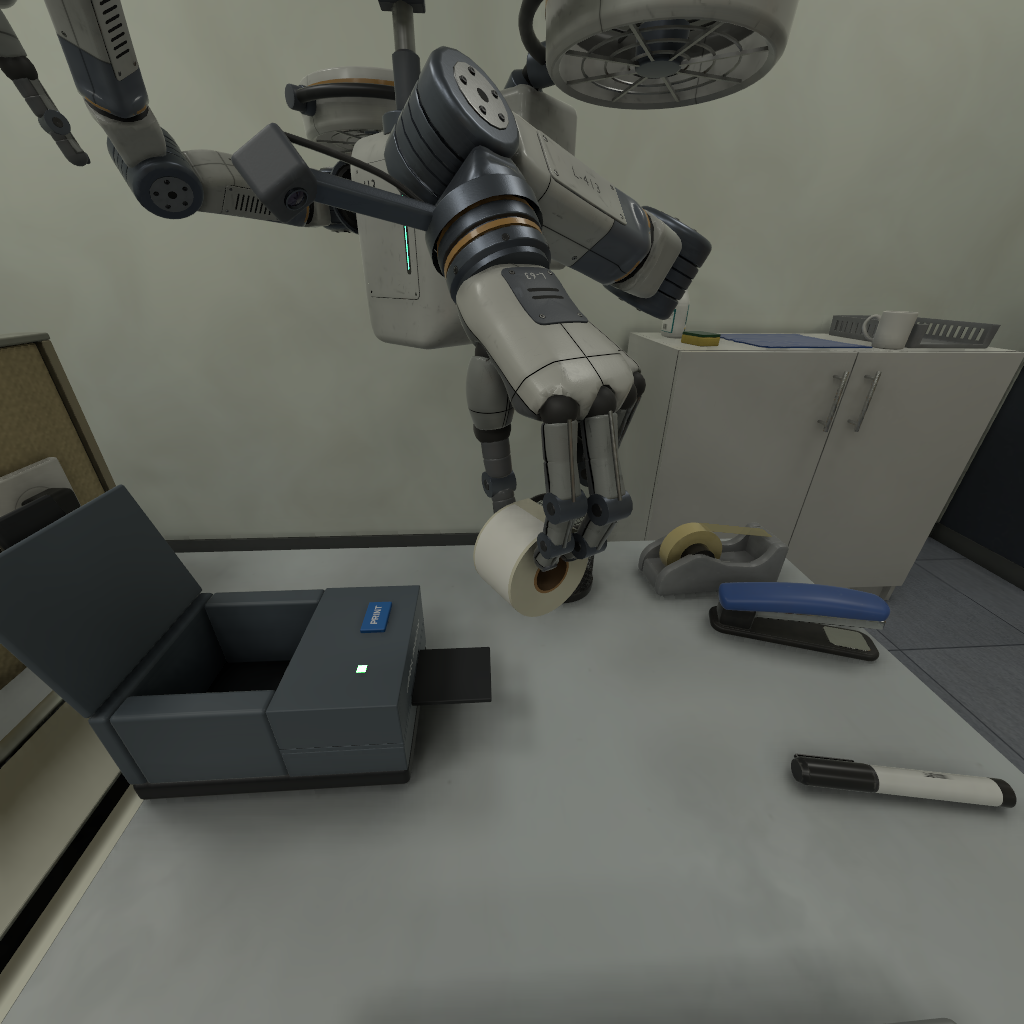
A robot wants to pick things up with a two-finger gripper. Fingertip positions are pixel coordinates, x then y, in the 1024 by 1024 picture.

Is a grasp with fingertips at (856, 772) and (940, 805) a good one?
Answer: No

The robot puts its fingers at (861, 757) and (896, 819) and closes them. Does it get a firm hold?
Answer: Yes

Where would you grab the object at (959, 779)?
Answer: [[880, 763], [914, 815]]

